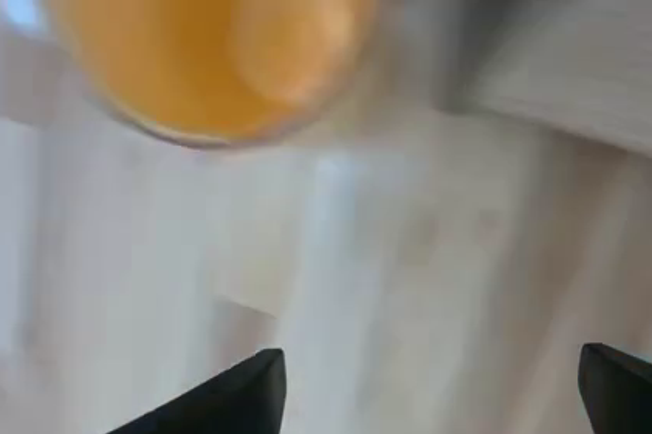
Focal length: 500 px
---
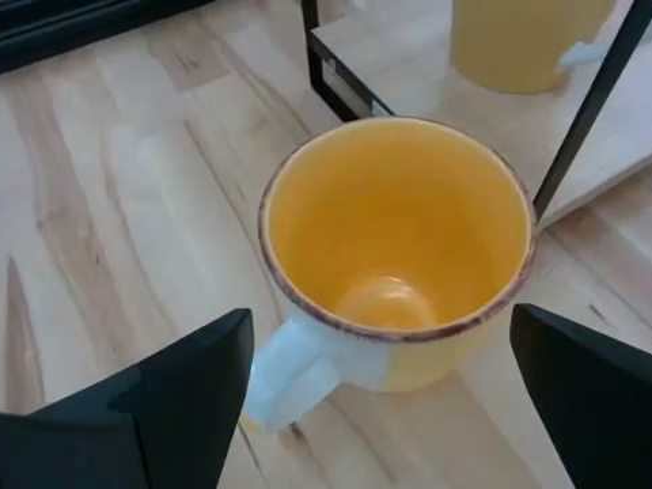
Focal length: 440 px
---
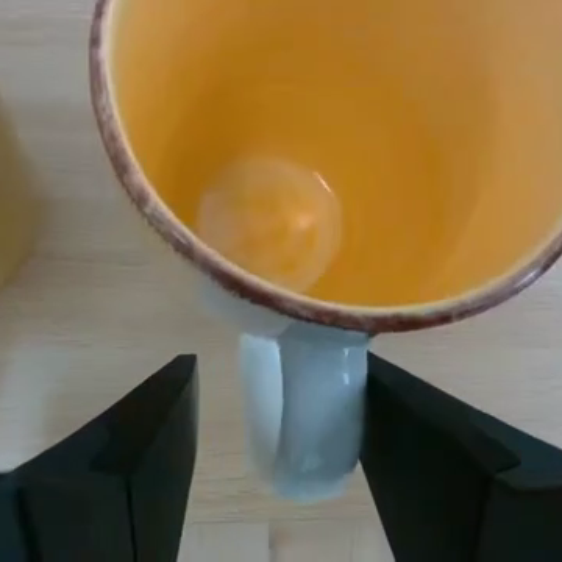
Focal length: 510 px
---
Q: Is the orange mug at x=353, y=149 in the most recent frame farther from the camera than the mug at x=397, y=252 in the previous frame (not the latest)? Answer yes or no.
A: no
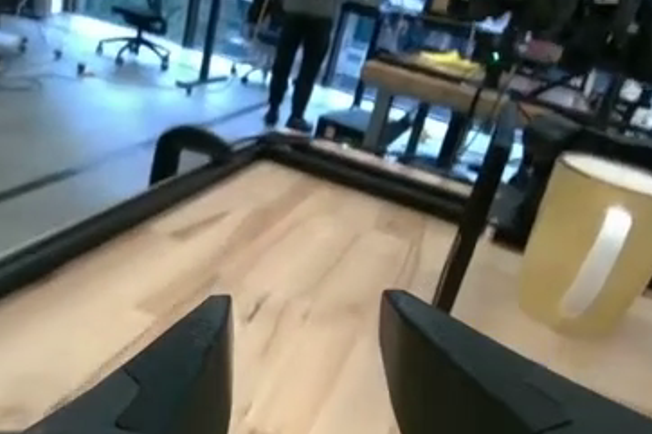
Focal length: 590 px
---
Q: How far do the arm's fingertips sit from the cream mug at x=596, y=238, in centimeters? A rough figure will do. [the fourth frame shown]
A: 36
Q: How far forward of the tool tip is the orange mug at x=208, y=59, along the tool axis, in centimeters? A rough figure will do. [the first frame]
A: 5
